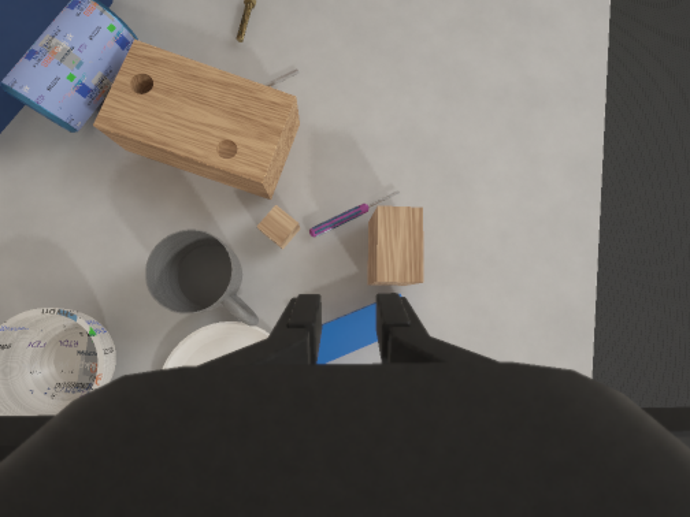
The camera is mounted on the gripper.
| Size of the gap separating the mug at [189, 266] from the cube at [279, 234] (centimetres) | 3.3 |
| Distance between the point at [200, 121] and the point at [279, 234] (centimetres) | 13.3 |
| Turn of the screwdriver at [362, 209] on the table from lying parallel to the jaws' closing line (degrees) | 26 |
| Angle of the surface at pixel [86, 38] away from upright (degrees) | 57 |
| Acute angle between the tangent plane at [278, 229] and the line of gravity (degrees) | 90 |
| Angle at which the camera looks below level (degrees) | 82 |
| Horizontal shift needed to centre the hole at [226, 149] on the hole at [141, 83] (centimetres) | 10.6 |
